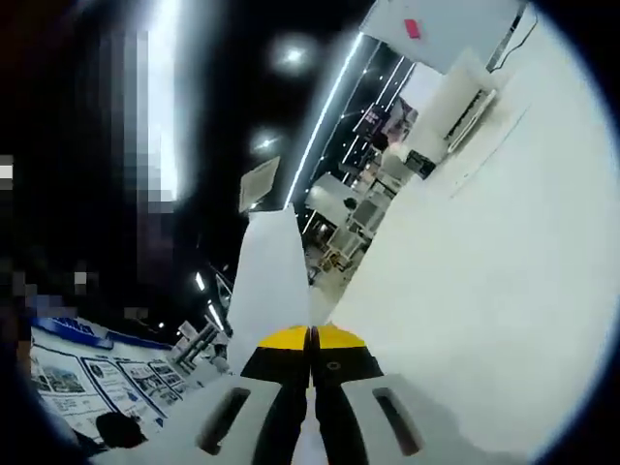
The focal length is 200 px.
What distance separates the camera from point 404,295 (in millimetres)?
297

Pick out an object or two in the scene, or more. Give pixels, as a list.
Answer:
- single sheet [271, 280]

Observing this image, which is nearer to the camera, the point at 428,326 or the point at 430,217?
the point at 428,326

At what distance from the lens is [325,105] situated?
141.75 inches

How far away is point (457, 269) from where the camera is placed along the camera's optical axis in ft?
0.675

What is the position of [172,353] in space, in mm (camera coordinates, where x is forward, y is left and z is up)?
(3340, 3209, -2745)

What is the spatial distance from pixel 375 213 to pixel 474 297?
9.871ft

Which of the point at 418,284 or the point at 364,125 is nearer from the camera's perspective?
the point at 418,284

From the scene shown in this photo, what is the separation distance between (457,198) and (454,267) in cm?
18.4

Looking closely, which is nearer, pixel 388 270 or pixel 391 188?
pixel 388 270

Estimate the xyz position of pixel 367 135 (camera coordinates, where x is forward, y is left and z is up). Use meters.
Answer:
(2.693, -0.844, 1.490)

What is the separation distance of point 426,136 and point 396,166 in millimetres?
1786

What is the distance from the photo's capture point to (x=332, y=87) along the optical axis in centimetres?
326.5

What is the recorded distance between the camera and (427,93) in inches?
23.70

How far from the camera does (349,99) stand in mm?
4350

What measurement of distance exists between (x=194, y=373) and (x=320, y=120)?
6.009 metres

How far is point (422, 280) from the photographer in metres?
0.275

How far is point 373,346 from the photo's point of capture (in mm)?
267
